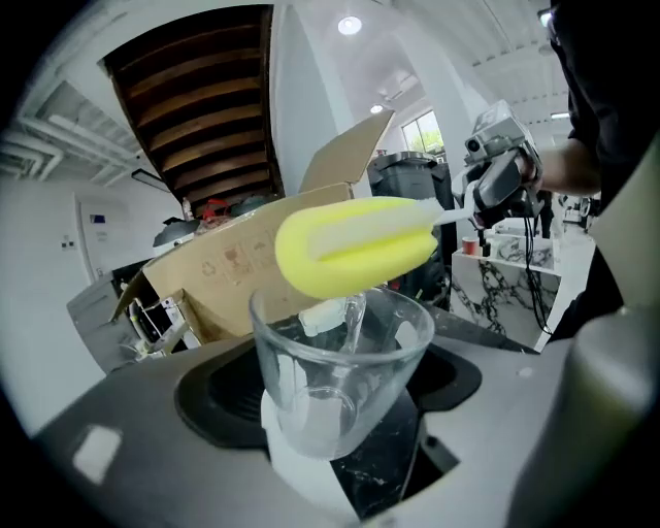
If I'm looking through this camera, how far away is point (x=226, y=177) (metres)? ~1.583 m
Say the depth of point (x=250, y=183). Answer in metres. ~1.719 m
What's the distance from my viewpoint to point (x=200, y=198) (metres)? ~1.518 m
